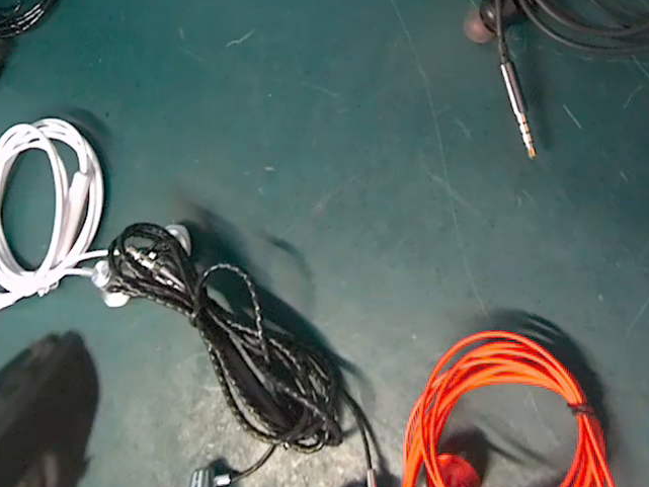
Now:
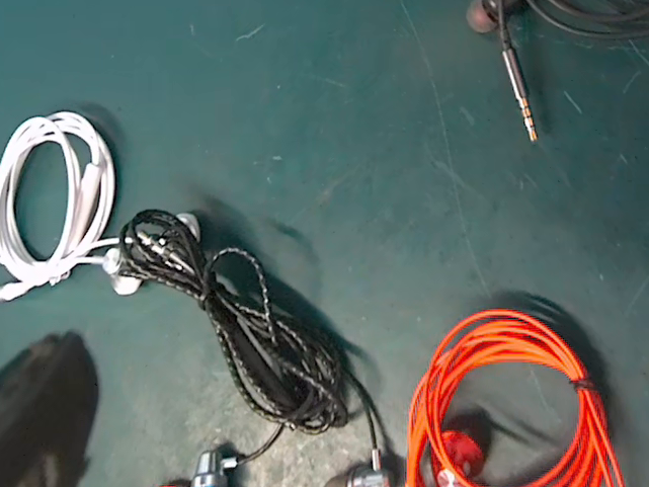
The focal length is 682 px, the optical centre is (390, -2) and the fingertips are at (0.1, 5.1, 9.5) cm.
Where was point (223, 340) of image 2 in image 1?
[215, 358]
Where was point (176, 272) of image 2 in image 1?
[166, 288]
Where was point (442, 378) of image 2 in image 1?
[439, 399]
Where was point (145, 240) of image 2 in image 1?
[134, 254]
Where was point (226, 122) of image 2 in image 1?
[216, 130]
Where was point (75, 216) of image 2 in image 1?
[63, 225]
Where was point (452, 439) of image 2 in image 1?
[447, 463]
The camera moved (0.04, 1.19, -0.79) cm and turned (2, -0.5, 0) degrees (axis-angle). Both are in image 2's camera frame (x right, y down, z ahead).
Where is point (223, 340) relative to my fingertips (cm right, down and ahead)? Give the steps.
Match in image 1: (215, 358)
Lens distortion: small
Corrected for the turn = (215, 358) rotated by (-2, 0.5, 0) degrees = (218, 388)
Shift in y = 388 - 340 = 48 px
Pixels from centre = 388 - (-2) = 390 px
Depth = (focal length * move down - pixels from centre * move ahead) / shift = (682 * 1.19 - 390 * (-0.79)) / 48 = (811.58 - (-308.1)) / 48 = 1119.68 / 48 = 23.3 cm
Right of the camera ≈ -5.7 cm
Down from the camera ≈ 10.9 cm
Offset = (right, down, depth) - fingertips = (-5.7, 10.9, 23.3) - (0.1, 5.1, 9.5) = (-5.8, 5.8, 13.8) cm
If I closed now, would that point be between the fingertips? no
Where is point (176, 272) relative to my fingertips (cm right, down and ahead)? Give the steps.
Match in image 1: (166, 288)
Lens distortion: small
Corrected for the turn = (166, 288) rotated by (-2, 0.5, 0) degrees = (169, 316)
Shift in y = 316 - 272 = 44 px
Pixels from centre = 316 - (-2) = 318 px
Depth = (focal length * move down - pixels from centre * move ahead) / shift = (682 * 1.19 - 318 * (-0.79)) / 44 = (811.58 - (-251.22)) / 44 = 1062.8 / 44 = 24.2 cm
Right of the camera ≈ -7.6 cm
Down from the camera ≈ 9.1 cm
Offset = (right, down, depth) - fingertips = (-7.6, 9.1, 24.2) - (0.1, 5.1, 9.5) = (-7.7, 4.0, 14.7) cm
If I closed now, would that point be between the fingertips? no
